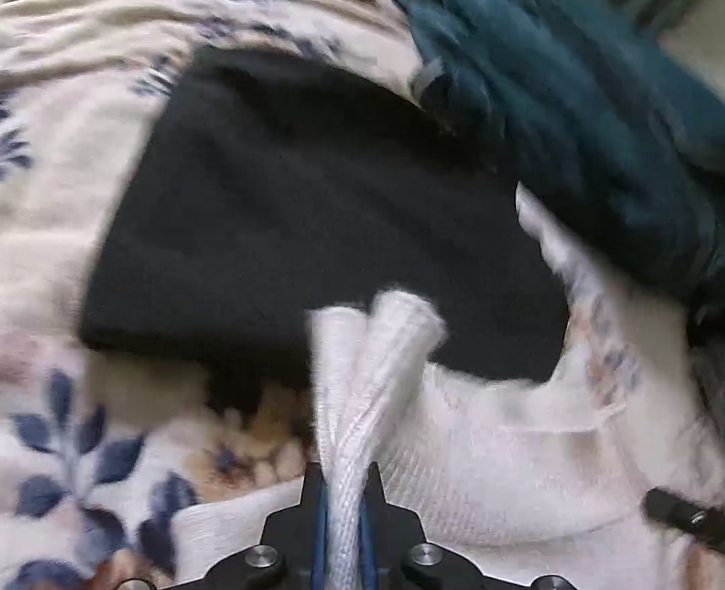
(1) Say the depth of point 362,326. A rough figure will do. Spell it out.
Solution: Sixteen centimetres
(2) Give me the difference in range between point 379,155 and point 453,397, the first being farther. A rough figure will do. Spell it out.
Solution: Nine centimetres
(3) which is nearer, point 643,379 or point 201,529
Solution: Point 201,529
(4) Tell me how far into the scene point 229,360 sits, measured from the camera. A rough figure will do. Spell it out.
Solution: Seventeen centimetres
